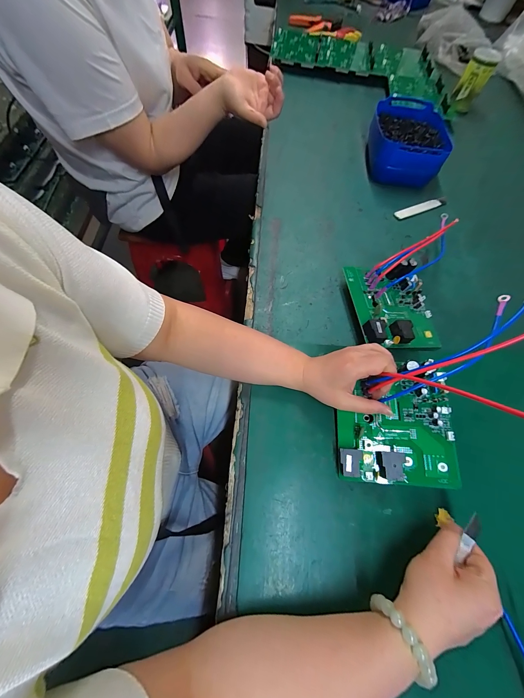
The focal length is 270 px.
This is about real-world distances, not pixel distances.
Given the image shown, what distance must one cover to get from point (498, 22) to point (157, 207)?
155.6 centimetres

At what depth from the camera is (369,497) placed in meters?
0.35

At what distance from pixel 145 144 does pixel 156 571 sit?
752 millimetres

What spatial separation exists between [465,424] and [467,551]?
0.633 feet

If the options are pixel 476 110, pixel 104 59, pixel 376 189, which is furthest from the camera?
pixel 476 110

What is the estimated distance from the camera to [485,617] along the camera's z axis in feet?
0.80

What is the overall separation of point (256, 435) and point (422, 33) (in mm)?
1396

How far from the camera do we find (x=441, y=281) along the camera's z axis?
50.6cm

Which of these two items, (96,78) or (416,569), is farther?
(96,78)

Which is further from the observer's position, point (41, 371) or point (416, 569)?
point (416, 569)

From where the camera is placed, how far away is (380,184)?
62.3cm

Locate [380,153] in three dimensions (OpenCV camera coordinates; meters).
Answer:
(0.247, -0.409, 0.569)

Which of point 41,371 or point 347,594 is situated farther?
point 347,594

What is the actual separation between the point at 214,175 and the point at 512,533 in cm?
90.1

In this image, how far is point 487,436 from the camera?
40.3 centimetres

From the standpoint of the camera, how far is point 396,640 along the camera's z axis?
0.771 feet

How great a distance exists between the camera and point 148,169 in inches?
23.20

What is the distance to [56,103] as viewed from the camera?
454 millimetres

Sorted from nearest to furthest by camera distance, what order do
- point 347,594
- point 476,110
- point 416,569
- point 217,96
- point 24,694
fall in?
point 24,694 → point 416,569 → point 347,594 → point 217,96 → point 476,110

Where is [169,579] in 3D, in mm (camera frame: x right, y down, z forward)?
(-145, 360, 426)

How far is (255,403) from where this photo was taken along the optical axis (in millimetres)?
382

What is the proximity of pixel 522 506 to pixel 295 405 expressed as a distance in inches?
12.44

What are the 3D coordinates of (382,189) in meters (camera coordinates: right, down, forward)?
(0.273, -0.364, 0.622)
